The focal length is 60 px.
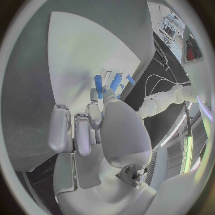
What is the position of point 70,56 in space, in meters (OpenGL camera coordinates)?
(-0.051, 0.059, -0.068)

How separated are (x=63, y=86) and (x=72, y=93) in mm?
31

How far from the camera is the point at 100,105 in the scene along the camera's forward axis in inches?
11.02

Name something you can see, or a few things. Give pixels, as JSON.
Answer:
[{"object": "small blue peg", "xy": [98, 85]}]

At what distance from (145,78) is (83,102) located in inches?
30.03

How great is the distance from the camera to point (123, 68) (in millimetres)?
200

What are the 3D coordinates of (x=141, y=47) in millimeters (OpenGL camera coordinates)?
(156, 205, -184)

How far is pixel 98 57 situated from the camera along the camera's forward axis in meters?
0.103

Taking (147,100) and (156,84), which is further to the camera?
(156,84)

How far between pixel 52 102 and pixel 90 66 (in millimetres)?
94

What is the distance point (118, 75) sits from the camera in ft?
0.534

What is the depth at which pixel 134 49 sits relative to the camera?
164 millimetres

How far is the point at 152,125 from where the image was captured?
2.493 ft

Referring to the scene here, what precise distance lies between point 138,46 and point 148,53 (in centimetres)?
23.6

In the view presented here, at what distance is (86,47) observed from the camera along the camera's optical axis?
2.96 inches

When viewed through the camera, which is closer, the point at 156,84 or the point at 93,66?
the point at 93,66

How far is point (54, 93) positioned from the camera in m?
0.085

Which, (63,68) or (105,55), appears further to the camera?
(105,55)
